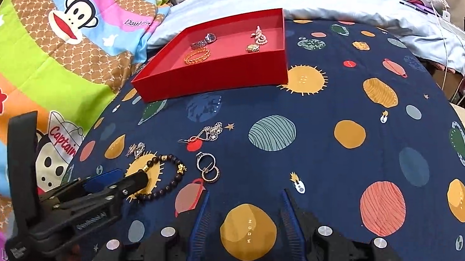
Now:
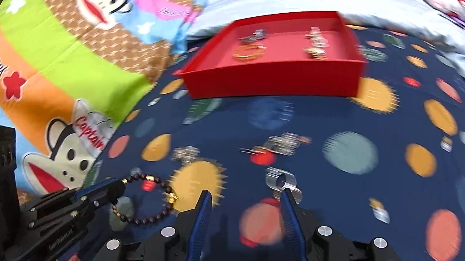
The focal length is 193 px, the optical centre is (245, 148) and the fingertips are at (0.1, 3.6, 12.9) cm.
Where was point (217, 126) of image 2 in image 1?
[162, 123]
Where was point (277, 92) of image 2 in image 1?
[217, 88]
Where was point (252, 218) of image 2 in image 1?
[180, 199]
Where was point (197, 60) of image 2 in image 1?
[150, 67]
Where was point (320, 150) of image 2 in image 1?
[246, 134]
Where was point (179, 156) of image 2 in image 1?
[131, 152]
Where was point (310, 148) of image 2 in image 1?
[233, 133]
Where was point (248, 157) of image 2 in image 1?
[185, 146]
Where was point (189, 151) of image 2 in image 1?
[139, 146]
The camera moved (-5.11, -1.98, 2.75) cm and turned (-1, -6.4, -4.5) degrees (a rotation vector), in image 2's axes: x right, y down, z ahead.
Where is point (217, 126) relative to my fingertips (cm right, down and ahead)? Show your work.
Match in image 1: (162, 123)
Lens distortion: too large to triangulate
Estimated depth: about 23.4 cm
Right of the camera = (x - centre x) * depth / focal length = (217 - 245) * 23.4 / 193 = -3.4 cm
Down from the camera = (y - centre y) * depth / focal length = (126 - 148) * 23.4 / 193 = -2.7 cm
From the fingertips = (right, down, depth) - fingertips = (-3.4, -2.7, 23.4) - (0.1, 3.6, 12.9) = (-3.5, -6.3, 10.5) cm
Would the fingertips close on that exact spot? no
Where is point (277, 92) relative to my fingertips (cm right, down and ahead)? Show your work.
Match in image 1: (217, 88)
Lens distortion: too large to triangulate
Estimated depth: about 23.0 cm
Right of the camera: about 4.0 cm
Down from the camera: about -6.9 cm
From the fingertips = (right, down, depth) - fingertips = (4.0, -6.9, 23.0) - (0.1, 3.6, 12.9) = (3.9, -10.5, 10.1) cm
Would the fingertips close on that exact spot? no
